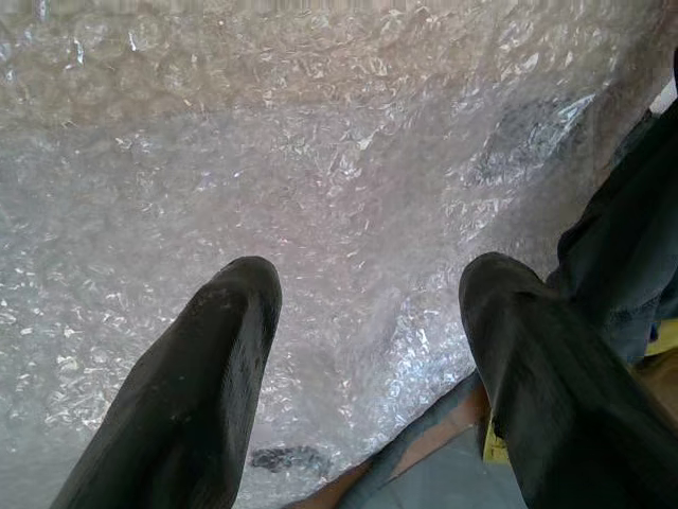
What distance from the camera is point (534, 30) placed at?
0.473 ft

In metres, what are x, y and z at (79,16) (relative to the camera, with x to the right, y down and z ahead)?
(-0.061, -0.055, 0.099)

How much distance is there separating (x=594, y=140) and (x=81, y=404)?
0.778 feet

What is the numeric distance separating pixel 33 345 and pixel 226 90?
104mm

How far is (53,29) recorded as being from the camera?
0.099 meters

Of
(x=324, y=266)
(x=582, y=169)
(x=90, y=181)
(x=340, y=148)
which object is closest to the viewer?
(x=90, y=181)

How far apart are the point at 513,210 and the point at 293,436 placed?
15.8cm

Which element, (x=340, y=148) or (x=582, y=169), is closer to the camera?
(x=340, y=148)

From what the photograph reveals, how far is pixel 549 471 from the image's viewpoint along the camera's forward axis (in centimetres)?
6.6

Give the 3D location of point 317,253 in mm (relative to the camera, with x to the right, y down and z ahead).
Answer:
(-10, 1, 163)

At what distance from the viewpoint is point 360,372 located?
0.213m

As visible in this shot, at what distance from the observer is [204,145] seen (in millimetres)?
128

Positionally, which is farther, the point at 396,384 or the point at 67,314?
the point at 396,384

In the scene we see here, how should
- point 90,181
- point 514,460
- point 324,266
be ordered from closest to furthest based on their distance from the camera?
1. point 514,460
2. point 90,181
3. point 324,266

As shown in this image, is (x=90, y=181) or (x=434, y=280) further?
(x=434, y=280)

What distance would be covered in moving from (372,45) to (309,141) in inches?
1.34

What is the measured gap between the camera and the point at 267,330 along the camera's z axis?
0.091 metres

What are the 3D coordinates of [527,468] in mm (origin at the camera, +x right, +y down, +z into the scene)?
(31, 37, 72)

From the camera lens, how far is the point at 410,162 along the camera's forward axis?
16.2 cm

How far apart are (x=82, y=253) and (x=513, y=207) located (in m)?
0.172

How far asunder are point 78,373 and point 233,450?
109 millimetres

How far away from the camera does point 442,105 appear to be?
0.149m

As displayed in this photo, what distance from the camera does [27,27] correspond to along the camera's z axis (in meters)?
0.097
